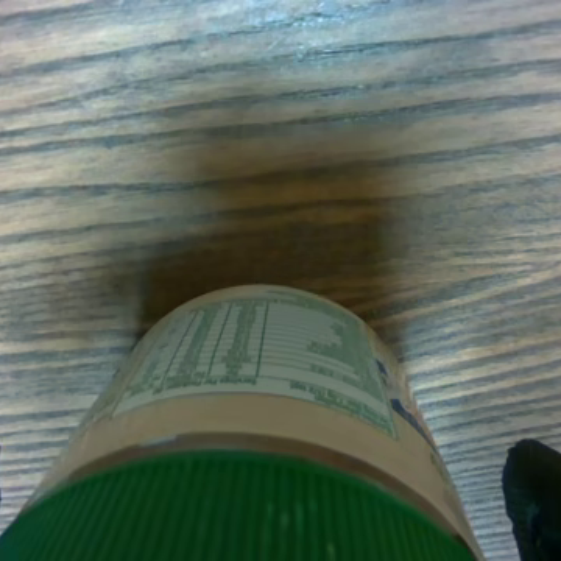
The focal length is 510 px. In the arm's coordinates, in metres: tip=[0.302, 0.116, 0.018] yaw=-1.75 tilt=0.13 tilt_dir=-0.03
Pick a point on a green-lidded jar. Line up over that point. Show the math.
Green-lidded jar: at (253, 452)
Going straight down, the gripper lands at: (265, 391)
Offset right in the image ≈ 0.000 m
Offset up in the image ≈ 0.023 m (measured in the arm's xy plane; from this camera angle, the point appears below the landing spot)
Image right, in the arm's axes = (cos(yaw), sin(yaw)) = (cos(-1.75), sin(-1.75)) = (-0.178, -0.984)
Image up, in the arm's axes = (-sin(yaw), cos(yaw)) = (0.984, -0.178)
Move = offset right × image right + offset up × image up = 0.000 × (-0.178, -0.984) + 0.023 × (0.984, -0.178) = (0.023, -0.004) m
Goal = tip + move = (0.302, 0.116) + (0.023, -0.004) = (0.325, 0.112) m
Distance to move = √(0.023² + (-0.004)²) = 0.023 m
Lined up to begin with (within 0.02 m)? 0.023 ≥ 0.02, so no
